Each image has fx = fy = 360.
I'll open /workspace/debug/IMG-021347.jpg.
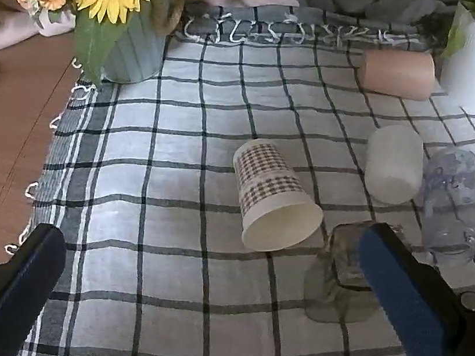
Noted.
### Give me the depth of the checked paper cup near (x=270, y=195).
0.292 m

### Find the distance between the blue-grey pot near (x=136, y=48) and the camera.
0.462 m

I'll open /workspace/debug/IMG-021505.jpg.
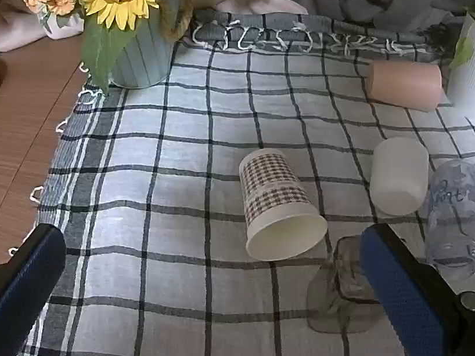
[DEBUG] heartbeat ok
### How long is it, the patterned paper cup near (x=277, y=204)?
0.105 m

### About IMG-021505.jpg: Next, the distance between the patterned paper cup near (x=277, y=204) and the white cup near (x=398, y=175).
0.139 m

